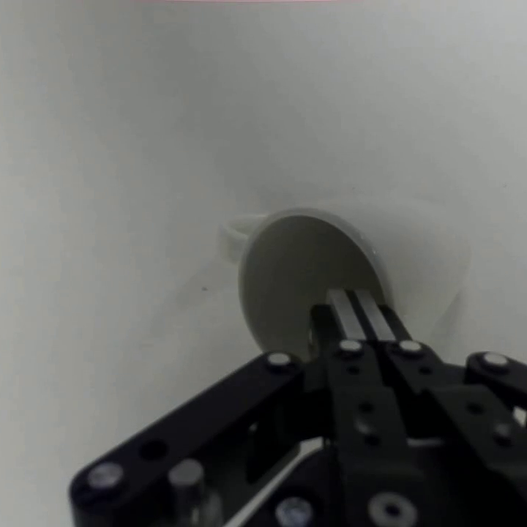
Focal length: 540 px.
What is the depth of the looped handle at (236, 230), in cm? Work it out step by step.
Physical size: about 2.7 cm
Edge pixels: (221, 257), (247, 214)
Apparent size = sqrt((247 - 221)^2 + (257 - 214)^2) = 50 px
Distance from the camera = focal length * physical size / apparent size = 540 * 2.7 / 50 = 29.2 cm
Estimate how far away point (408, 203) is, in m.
0.281
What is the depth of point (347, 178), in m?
0.276
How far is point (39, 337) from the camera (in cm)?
29.4
